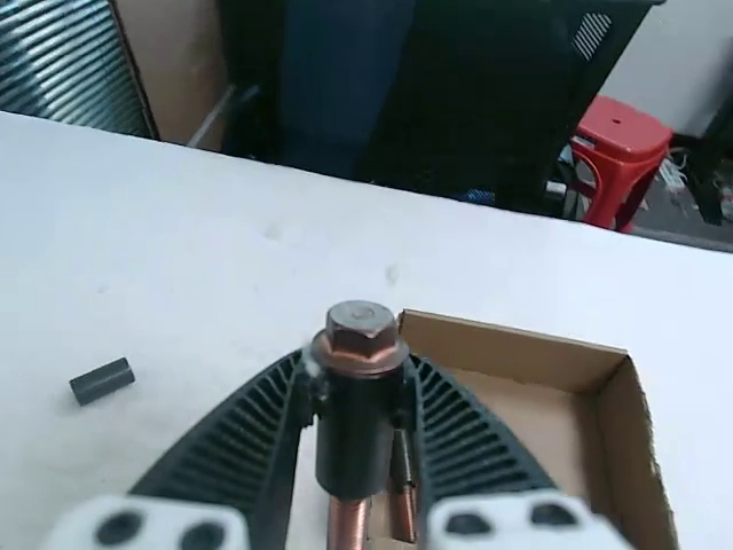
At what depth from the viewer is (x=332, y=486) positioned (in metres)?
0.135

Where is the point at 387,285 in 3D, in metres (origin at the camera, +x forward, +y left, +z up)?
(0.446, -0.010, -0.009)

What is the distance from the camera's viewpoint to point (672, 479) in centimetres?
35.0

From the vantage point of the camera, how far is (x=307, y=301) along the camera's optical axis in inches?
16.49

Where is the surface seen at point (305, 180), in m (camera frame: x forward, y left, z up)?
(0.558, 0.076, 0.103)

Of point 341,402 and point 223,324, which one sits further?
point 223,324

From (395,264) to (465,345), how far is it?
12.1 cm

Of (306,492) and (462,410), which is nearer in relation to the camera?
(462,410)

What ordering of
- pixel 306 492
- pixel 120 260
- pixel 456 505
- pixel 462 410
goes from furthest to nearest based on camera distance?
pixel 120 260
pixel 306 492
pixel 462 410
pixel 456 505

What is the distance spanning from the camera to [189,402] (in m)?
0.338

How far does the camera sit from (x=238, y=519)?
0.074 meters

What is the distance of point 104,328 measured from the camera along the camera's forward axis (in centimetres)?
37.4

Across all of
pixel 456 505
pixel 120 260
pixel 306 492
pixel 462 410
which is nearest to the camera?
pixel 456 505

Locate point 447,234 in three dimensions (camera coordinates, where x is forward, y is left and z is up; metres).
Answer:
(0.514, -0.072, 0.041)

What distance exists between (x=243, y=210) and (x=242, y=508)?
1.469 feet

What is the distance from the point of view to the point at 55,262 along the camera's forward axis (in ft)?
1.381

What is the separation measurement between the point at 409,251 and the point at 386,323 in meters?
0.366

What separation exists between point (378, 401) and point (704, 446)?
0.354m

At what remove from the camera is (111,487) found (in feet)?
0.967

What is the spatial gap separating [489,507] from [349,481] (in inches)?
2.50

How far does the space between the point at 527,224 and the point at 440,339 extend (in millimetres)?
228

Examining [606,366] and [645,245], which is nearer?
[606,366]

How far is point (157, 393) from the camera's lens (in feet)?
1.118
